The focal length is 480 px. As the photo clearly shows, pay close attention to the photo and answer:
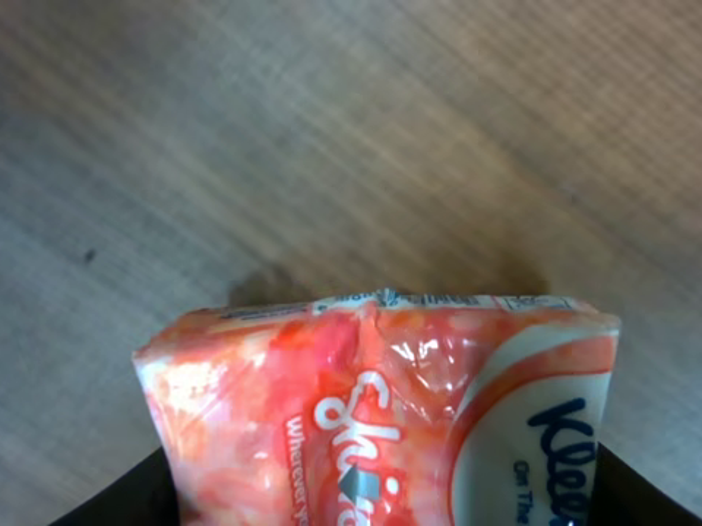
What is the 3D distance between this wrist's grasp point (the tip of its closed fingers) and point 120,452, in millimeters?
60

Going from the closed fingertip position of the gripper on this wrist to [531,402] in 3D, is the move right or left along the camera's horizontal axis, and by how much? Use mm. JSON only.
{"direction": "right", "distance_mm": 19}

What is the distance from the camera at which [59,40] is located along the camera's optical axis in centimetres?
9.4

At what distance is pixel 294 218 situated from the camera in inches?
3.73

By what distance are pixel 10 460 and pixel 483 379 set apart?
0.112m

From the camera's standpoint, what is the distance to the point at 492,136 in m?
0.087

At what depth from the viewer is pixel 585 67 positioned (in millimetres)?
83

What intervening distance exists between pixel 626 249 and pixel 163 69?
0.095 m

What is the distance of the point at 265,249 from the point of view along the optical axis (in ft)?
0.317

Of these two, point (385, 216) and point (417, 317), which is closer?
point (417, 317)

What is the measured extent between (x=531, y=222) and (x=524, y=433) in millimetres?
41

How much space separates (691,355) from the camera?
9.0cm

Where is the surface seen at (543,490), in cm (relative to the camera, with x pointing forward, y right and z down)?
(6.5, 2.7, 3.2)

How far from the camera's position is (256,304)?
0.099 meters

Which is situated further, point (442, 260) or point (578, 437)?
point (442, 260)

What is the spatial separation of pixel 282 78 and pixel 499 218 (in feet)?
0.160

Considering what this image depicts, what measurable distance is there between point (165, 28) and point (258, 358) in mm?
66

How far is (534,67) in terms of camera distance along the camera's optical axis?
3.30 inches

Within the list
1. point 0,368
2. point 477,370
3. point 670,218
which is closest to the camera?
point 477,370

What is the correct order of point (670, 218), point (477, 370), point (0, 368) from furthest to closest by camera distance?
point (0, 368) > point (670, 218) > point (477, 370)

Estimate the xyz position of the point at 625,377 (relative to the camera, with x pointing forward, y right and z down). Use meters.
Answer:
(0.092, 0.056, 0.023)

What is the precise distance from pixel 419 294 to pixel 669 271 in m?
0.049

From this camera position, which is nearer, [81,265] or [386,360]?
[386,360]

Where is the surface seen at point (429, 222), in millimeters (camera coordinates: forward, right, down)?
(91, 15, -8)

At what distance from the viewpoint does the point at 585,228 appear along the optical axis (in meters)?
0.088

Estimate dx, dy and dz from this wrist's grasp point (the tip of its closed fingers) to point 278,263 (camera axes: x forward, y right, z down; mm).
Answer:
(2, -20, -34)
